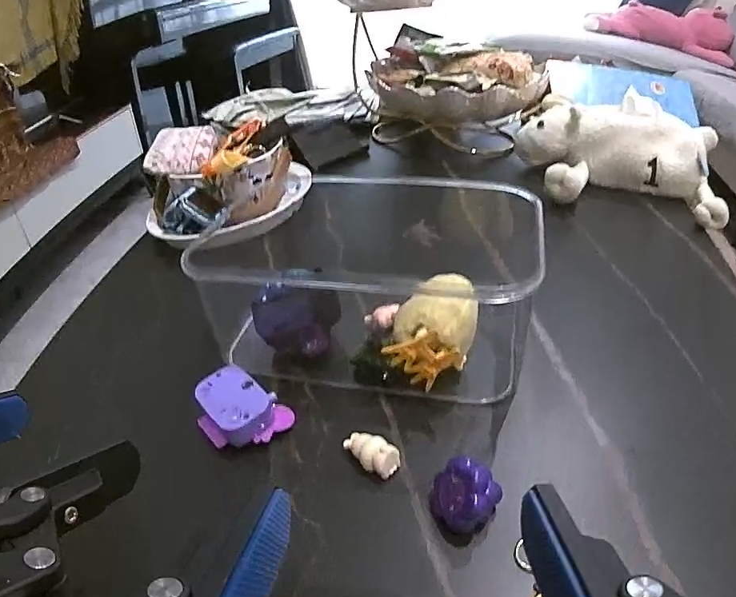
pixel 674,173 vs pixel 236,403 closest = Pixel 236,403
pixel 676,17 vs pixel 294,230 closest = Pixel 294,230
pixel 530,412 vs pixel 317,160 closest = Pixel 530,412
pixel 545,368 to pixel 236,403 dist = 215 mm
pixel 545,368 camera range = 335 mm
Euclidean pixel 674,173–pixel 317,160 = 479 mm
